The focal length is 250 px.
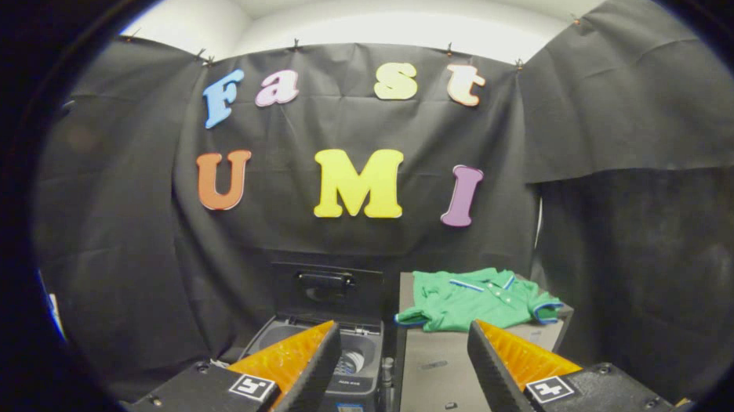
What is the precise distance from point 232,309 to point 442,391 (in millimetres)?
1112

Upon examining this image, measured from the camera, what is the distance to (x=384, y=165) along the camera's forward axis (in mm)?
992

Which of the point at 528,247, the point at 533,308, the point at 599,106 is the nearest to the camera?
the point at 533,308

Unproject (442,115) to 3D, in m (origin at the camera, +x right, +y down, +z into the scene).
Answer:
(0.300, -0.446, 0.970)

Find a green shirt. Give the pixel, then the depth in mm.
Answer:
[478,300], 442 mm

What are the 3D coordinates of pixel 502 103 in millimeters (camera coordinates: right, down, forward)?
(591, -568, 952)

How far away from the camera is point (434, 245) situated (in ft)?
3.33

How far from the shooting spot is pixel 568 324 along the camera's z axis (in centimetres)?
32.9

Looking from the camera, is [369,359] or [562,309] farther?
[369,359]

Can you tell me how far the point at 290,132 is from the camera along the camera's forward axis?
99.7cm

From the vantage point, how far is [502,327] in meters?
0.35

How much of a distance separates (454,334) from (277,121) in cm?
107.8

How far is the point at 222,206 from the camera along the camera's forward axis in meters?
1.04

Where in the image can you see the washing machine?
(341, 387)

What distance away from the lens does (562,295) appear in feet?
2.28

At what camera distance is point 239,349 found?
1079 mm

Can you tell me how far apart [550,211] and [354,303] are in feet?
2.86

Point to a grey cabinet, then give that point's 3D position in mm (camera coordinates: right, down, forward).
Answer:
(442, 395), at (153, 511, 409)

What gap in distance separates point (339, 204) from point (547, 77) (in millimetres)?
1051

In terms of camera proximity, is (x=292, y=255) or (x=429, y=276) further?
(x=292, y=255)
